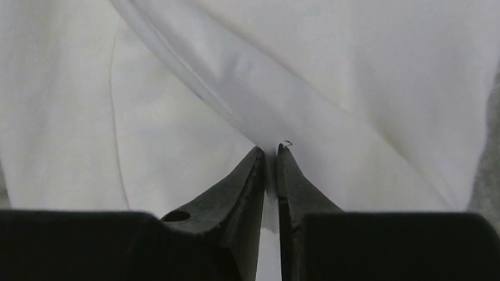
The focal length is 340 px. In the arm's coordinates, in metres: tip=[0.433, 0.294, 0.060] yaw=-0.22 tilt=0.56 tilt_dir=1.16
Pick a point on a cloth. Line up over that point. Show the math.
Cloth: pixel (340, 32)
Spot straight below the gripper: (266, 129)
Gap right in the picture: about 0.040 m
Gap up in the picture: about 0.048 m
Picture right, in the arm's axes = (cos(yaw), sin(yaw)) = (cos(-0.22), sin(-0.22)) = (0.976, -0.218)
Picture up, in the arm's axes = (-sin(yaw), cos(yaw)) = (0.218, 0.976)
Move = gap right * picture right + gap up * picture up = 0.040 * (0.976, -0.218) + 0.048 * (0.218, 0.976) = (0.050, 0.038) m
New position = tip + move = (0.433, 0.294) + (0.050, 0.038) = (0.483, 0.332) m
Distance to move = sqrt(0.050^2 + 0.038^2) = 0.063 m
Lined up already (within 0.02 m)? 0.063 >= 0.02, so no
